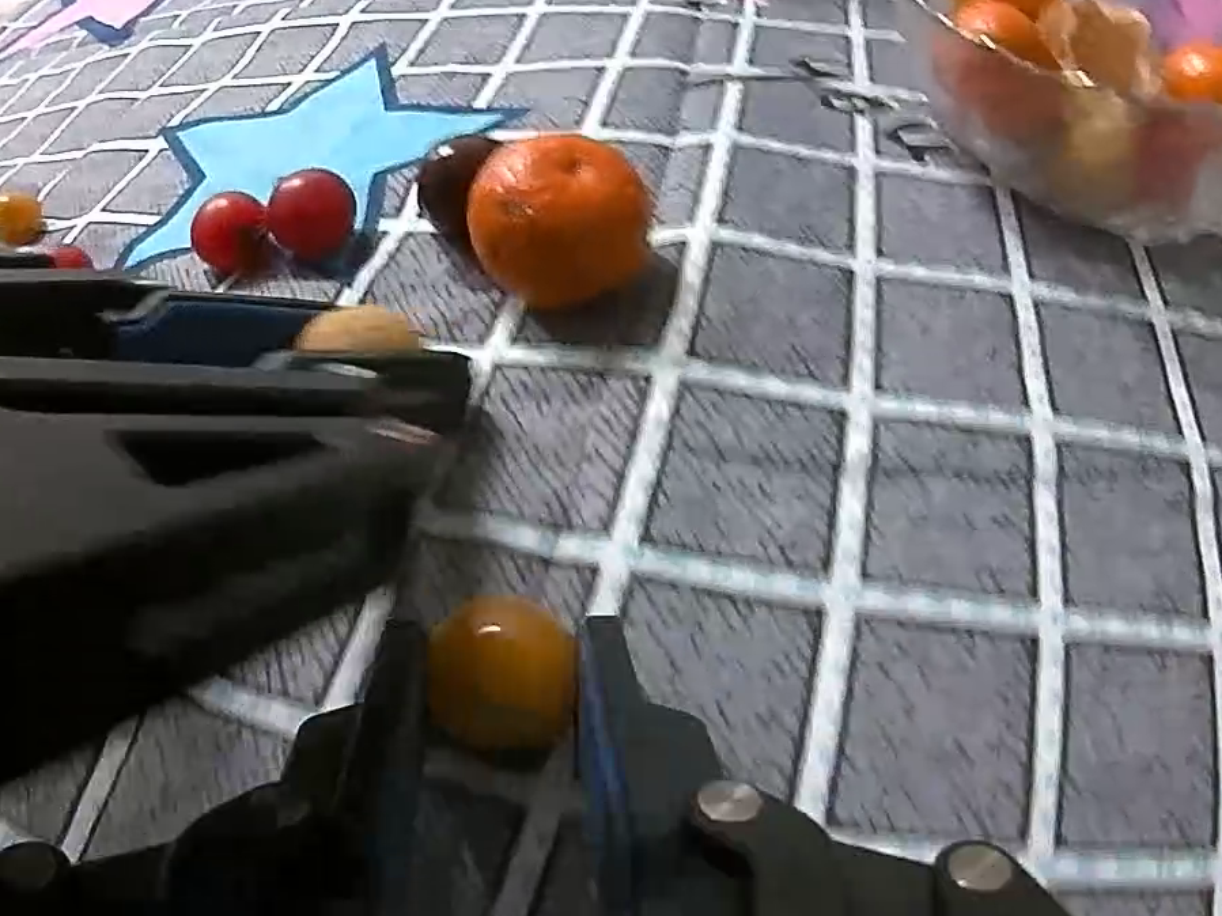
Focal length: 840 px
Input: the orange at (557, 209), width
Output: about 3.8 cm
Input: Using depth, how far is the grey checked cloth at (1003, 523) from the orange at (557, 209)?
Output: about 10.4 cm
